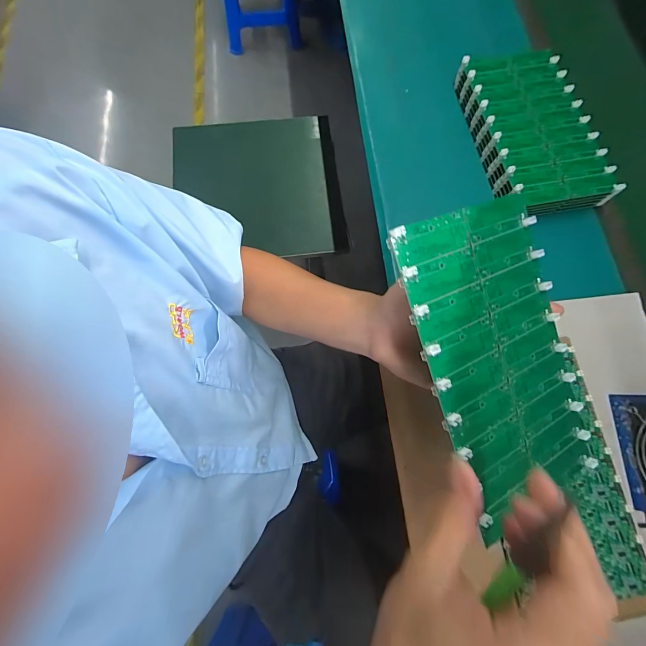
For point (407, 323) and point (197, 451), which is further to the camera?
point (197, 451)

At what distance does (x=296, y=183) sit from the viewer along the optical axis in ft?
2.540

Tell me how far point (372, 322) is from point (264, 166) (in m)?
0.664

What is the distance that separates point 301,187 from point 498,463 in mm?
711

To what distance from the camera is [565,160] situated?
0.418 metres

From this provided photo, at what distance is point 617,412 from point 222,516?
46.2cm

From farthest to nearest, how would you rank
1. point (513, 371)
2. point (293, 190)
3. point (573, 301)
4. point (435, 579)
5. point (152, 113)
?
1. point (152, 113)
2. point (293, 190)
3. point (573, 301)
4. point (513, 371)
5. point (435, 579)

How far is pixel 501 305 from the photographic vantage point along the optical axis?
25.4 centimetres

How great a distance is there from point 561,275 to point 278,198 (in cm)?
60.5

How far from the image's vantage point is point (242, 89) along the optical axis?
1782mm

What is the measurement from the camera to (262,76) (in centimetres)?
169.9

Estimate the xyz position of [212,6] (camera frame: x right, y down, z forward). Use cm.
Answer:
(-60.2, -172.2, 172.5)

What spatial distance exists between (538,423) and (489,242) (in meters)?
0.157

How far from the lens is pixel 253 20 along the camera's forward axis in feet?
4.571

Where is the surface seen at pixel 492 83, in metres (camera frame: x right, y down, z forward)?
(0.242, -0.342, 0.453)

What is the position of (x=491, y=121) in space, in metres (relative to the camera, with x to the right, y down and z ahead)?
(0.231, -0.276, 0.434)

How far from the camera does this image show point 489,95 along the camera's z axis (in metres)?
0.449

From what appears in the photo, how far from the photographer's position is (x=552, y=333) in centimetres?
27.5

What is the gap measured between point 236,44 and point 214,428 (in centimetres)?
183.8

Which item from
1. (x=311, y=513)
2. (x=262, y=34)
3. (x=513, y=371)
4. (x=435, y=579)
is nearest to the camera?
(x=435, y=579)

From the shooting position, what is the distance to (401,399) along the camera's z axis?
0.368 meters

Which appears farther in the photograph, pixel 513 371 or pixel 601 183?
pixel 601 183

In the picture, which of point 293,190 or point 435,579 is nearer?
point 435,579
